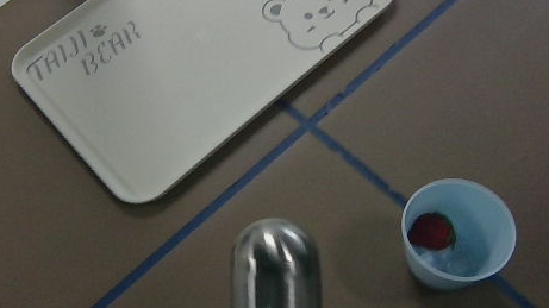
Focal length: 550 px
**I'm wondering whether the strawberry is less wide than 3 in. Answer yes or no.**
Yes.

